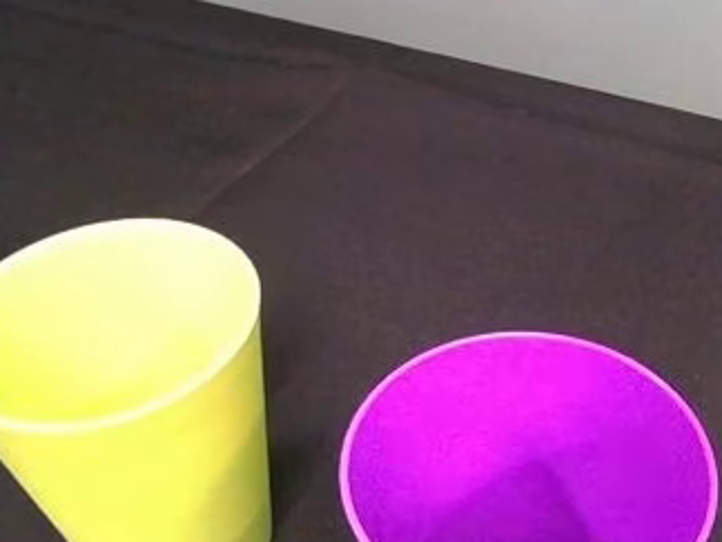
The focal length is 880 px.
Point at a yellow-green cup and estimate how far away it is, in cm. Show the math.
Location: (96, 353)
Opposite edges: (29, 247), (270, 534)
Span in pixels = sqrt((270 - 29)**2 + (534 - 247)**2) = 375 px
True span ~ 8.9 cm
Distance = focal length * true span / span in pixels = 880 * 8.9 / 375 = 20.9 cm
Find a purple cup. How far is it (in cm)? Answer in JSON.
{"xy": [529, 480], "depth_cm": 19.4}
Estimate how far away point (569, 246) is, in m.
0.329
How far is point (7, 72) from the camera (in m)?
0.440
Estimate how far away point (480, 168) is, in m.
0.369
